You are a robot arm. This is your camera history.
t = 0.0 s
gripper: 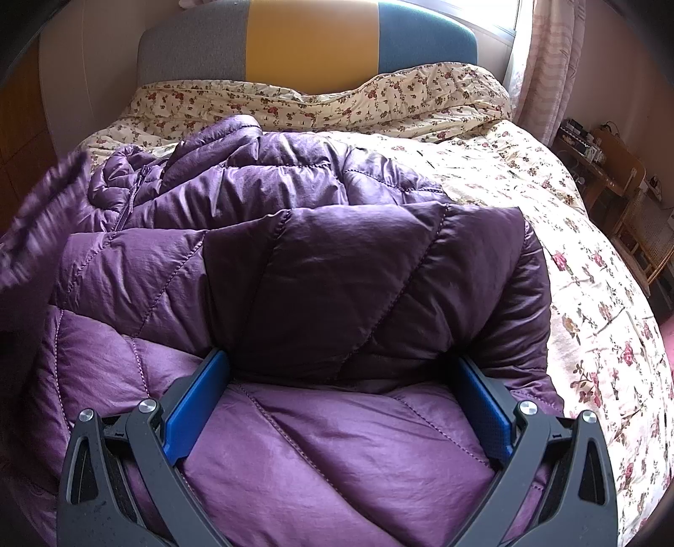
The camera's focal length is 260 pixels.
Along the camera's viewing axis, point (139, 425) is 50 millimeters out.
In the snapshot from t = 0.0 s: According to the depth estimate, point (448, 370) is 97 millimeters from the camera.
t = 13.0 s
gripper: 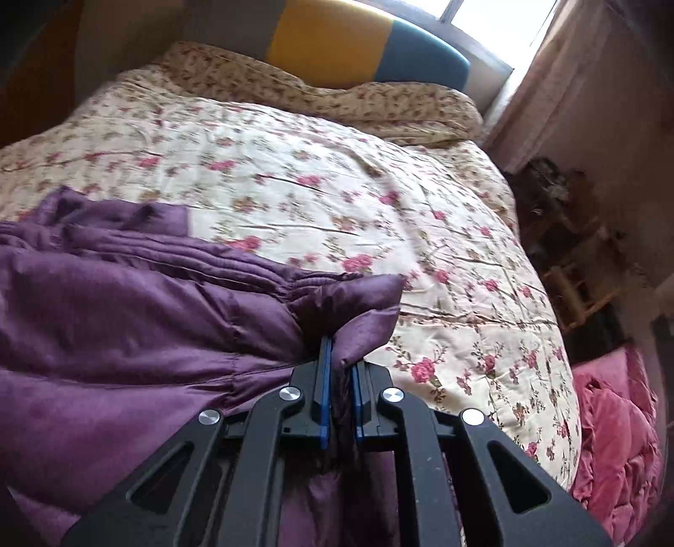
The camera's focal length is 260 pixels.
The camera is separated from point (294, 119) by 510 millimeters.
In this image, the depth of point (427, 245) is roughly 284 millimeters.
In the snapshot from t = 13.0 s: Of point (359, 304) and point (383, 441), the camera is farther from point (359, 304).
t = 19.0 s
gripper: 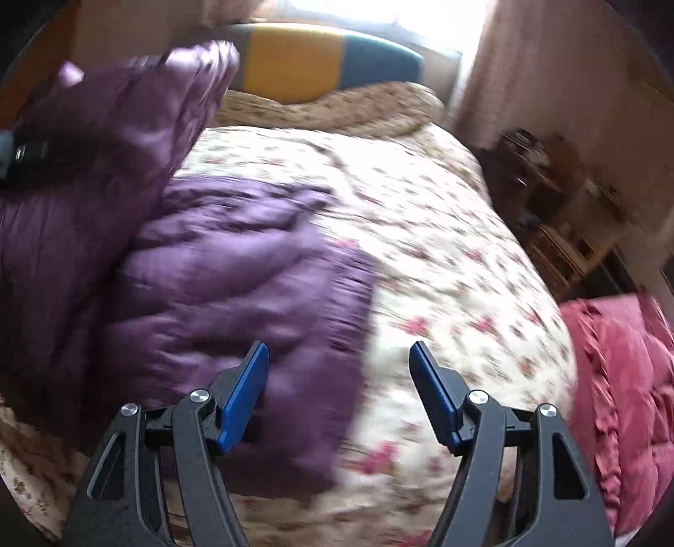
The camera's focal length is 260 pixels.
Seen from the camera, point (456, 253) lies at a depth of 327 millimeters.
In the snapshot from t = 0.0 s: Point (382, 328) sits 90 millimeters from the camera.
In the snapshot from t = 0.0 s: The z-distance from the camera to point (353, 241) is 88 millimeters.
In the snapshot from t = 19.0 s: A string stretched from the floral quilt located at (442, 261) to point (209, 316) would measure 277 millimeters.
